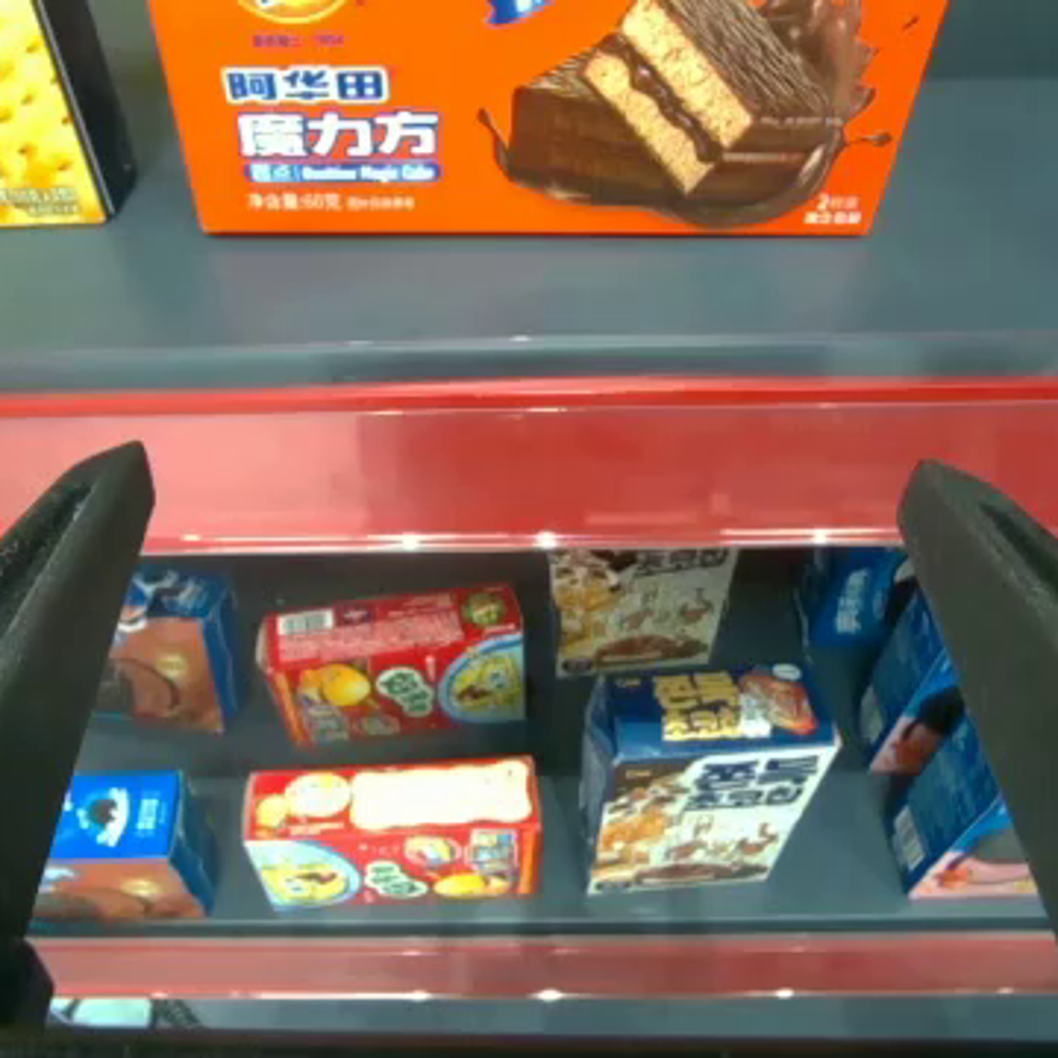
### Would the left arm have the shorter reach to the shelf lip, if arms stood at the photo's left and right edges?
No

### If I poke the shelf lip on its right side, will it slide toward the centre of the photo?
Yes

